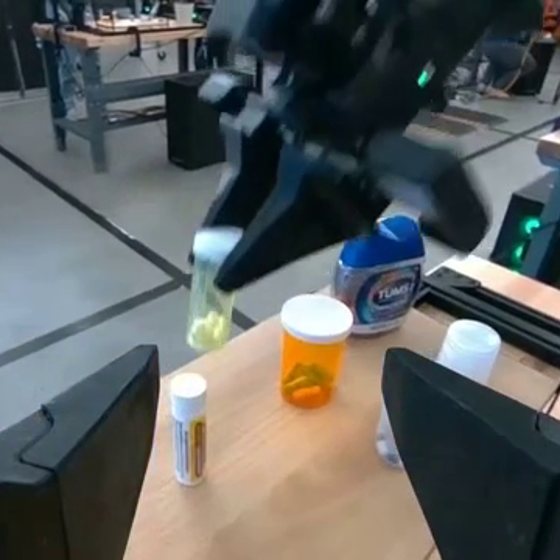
What's the length of the vector from the blue bottle near column 381, row 280 to the small yellow vial near column 210, row 299? Answer in centimeters. Around 17.3 cm, point to point.
Out of the slim white-capped vial near column 187, row 428 and the orange bottle near column 311, row 350, which is closer in? Should be the slim white-capped vial.
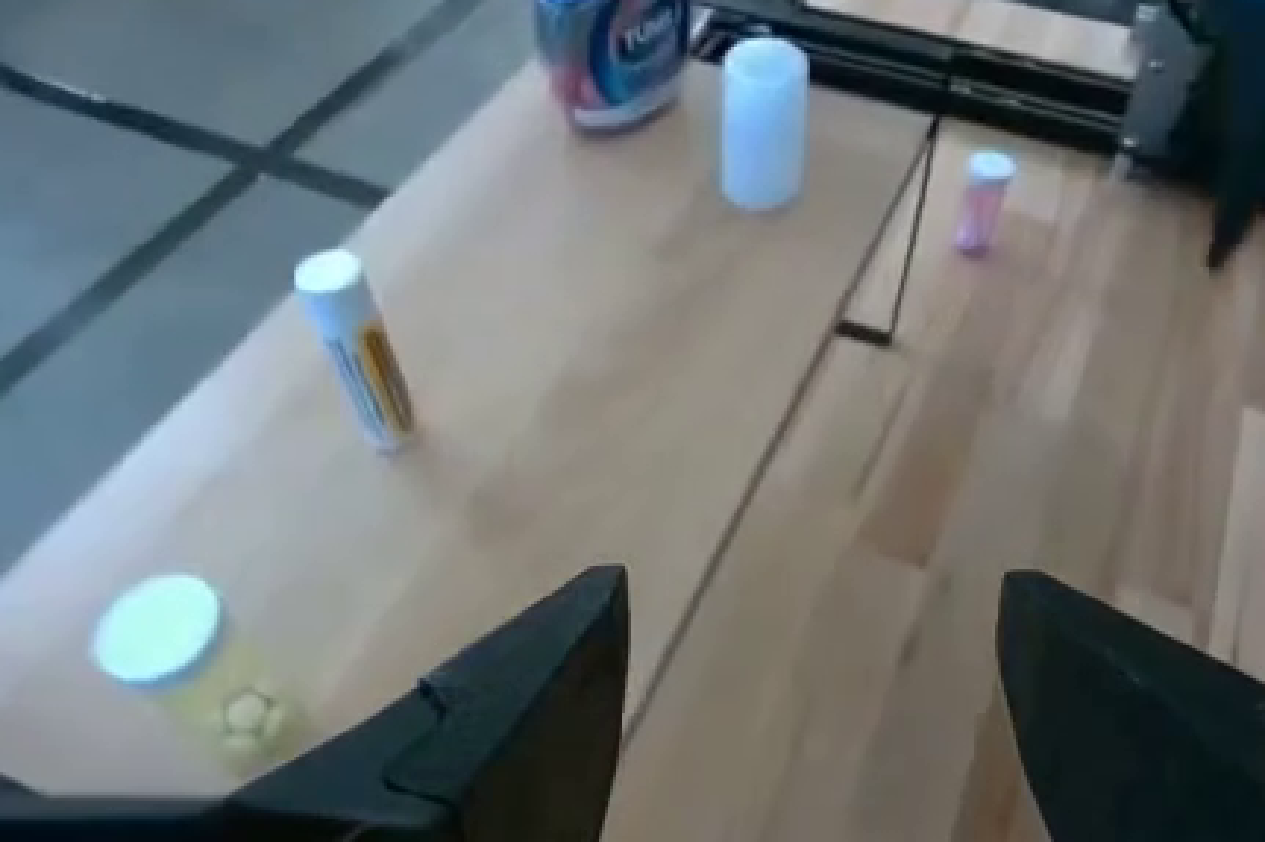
What's the length of the vector from the blue bottle near column 609, row 22 to the yellow-labelled vial near column 353, row 350? Answer in centimeters. Around 19.0 cm, point to point.
Out of the blue bottle near column 609, row 22 and the yellow-labelled vial near column 353, row 350, which is closer in? Should be the yellow-labelled vial.
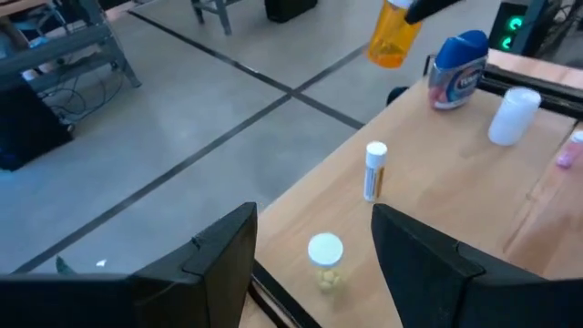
What's the length of the vector from the blue bottle near column 457, row 69 to the white bottle near column 513, row 116? Answer in centimeters. Around 8.4 cm, point to point.
Out of the blue bottle near column 457, row 69 and the slim vial near column 373, row 170, which is closer in? Should be the slim vial.
